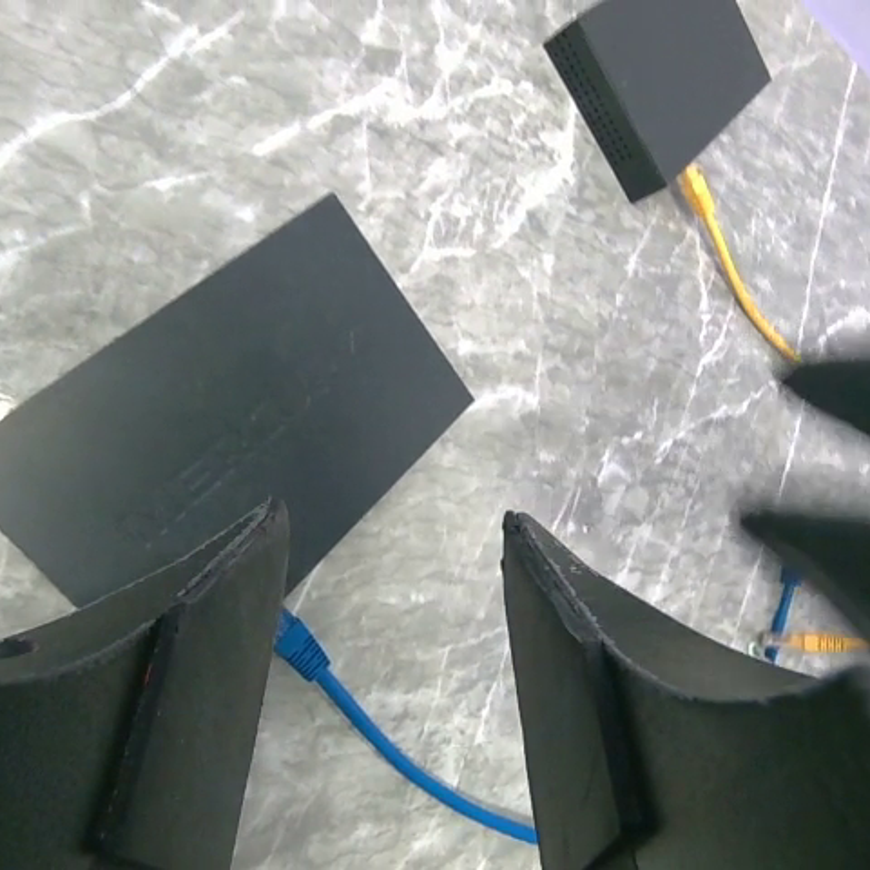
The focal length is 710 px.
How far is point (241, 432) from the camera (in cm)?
23.6
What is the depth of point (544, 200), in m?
0.36
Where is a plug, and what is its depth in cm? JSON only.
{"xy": [301, 644], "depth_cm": 25.2}
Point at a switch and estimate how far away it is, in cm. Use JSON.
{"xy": [207, 426], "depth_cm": 23.0}
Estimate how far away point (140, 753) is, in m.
0.07
